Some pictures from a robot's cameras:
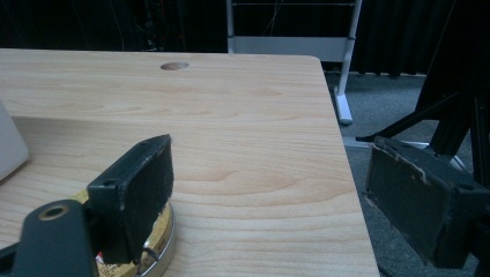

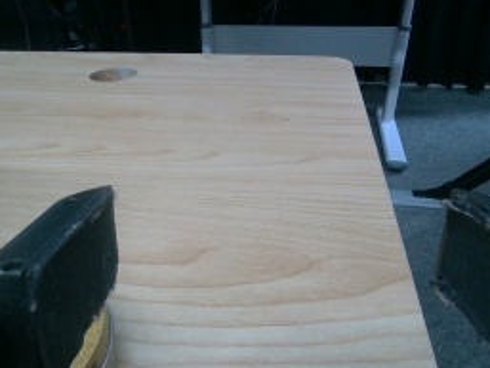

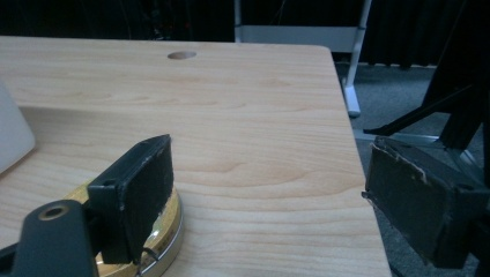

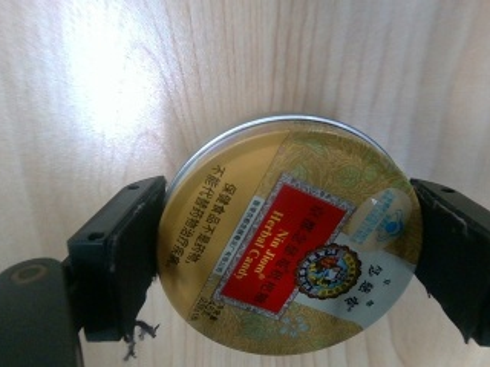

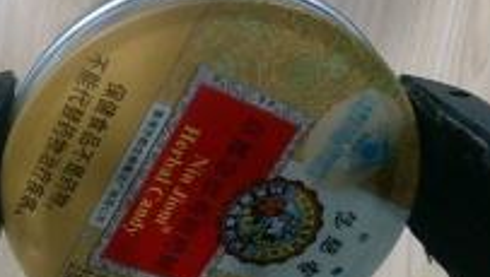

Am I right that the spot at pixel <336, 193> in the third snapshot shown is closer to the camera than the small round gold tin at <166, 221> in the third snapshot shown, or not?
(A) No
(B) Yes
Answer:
A
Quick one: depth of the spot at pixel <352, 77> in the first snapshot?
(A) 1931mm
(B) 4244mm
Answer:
A
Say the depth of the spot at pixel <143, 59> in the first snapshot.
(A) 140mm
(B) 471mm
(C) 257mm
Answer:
B
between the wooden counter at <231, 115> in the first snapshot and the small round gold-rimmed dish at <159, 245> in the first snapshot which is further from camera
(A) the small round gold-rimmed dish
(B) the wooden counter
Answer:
B
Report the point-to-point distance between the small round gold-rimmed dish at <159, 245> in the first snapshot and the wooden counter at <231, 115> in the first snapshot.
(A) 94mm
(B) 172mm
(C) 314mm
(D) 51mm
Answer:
B
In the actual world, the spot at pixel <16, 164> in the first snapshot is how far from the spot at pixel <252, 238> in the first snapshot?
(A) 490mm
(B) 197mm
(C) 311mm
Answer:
B
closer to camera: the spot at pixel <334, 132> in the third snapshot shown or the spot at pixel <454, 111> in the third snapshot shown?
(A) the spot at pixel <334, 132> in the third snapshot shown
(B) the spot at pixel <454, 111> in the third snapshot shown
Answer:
A
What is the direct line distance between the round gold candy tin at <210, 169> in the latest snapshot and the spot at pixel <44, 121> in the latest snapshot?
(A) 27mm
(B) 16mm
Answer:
A
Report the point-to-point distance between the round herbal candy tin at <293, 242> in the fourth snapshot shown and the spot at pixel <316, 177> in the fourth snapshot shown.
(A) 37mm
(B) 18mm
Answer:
B
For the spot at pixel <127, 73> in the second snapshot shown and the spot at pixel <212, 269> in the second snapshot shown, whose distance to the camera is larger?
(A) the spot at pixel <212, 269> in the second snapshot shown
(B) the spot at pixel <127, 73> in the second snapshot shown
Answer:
B
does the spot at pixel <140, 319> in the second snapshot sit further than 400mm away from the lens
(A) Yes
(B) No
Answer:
B
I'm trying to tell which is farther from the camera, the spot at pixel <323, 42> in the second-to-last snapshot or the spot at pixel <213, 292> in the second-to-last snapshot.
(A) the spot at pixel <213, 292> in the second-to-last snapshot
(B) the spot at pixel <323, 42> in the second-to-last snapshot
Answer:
B
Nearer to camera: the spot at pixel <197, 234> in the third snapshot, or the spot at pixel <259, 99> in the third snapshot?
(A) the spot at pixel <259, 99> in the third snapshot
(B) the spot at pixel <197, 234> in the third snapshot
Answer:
B
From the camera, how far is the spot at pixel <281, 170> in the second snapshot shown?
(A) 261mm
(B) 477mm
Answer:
A
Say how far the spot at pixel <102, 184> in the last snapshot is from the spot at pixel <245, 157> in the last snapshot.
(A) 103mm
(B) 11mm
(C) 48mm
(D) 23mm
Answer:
D
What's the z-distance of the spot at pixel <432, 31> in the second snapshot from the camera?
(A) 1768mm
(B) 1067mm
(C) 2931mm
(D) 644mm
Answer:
A
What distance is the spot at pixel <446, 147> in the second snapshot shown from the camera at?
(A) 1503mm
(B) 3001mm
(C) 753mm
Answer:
A
